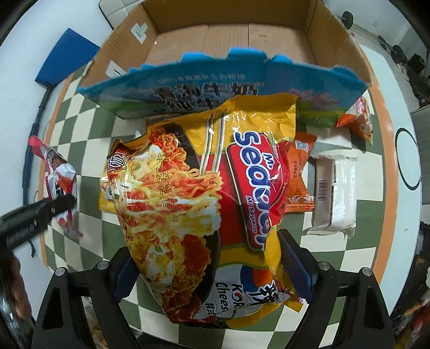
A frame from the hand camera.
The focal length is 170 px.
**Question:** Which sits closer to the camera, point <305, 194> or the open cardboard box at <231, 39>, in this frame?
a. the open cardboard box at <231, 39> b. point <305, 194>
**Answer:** b

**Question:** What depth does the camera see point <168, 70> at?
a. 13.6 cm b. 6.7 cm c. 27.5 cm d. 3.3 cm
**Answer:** a

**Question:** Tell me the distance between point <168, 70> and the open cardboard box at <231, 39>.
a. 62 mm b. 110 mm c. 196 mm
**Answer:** c

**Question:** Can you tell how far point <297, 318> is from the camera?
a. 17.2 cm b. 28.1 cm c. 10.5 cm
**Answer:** a

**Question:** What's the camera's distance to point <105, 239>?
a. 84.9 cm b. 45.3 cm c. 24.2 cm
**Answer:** c

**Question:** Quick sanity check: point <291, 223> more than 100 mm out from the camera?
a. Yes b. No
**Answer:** a

